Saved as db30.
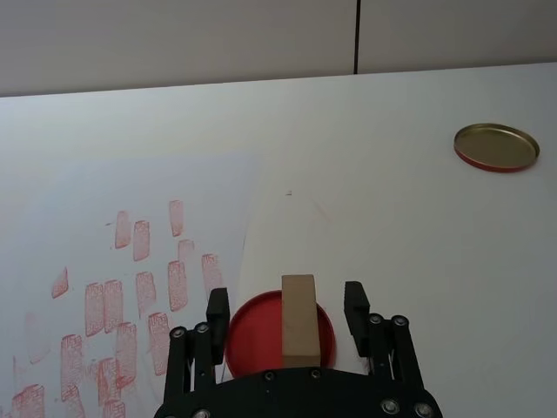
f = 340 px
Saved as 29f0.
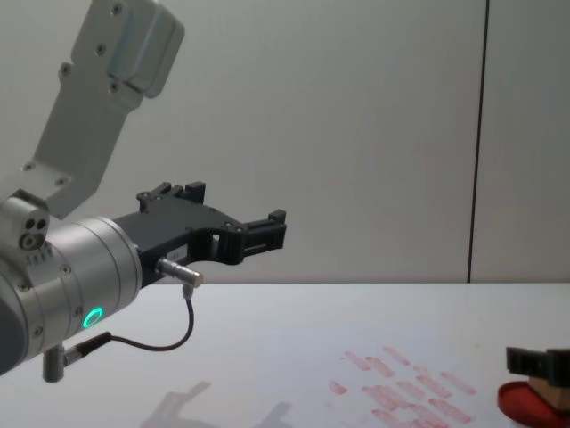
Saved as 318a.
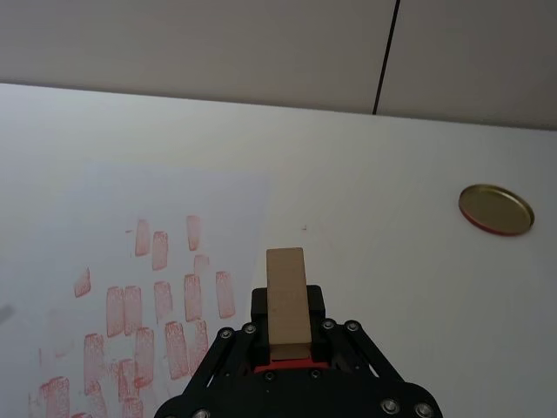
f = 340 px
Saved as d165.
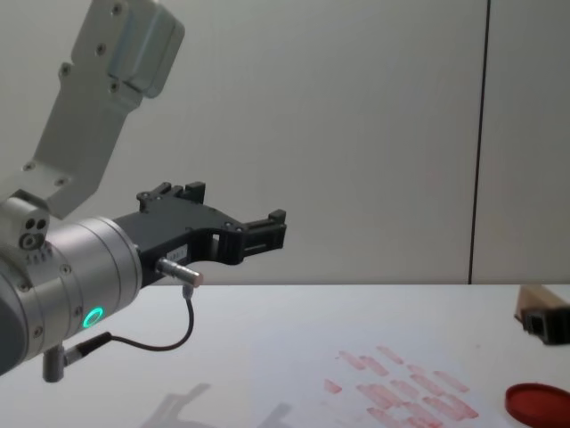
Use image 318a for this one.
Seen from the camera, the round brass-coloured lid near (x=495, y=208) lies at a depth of 33 cm.
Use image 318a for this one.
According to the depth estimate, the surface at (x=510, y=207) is 33 cm from the camera.
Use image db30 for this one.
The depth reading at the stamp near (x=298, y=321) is 15 cm.
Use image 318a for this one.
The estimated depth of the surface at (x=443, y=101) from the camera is 43 cm.
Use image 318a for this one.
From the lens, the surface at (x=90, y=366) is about 23 cm away.
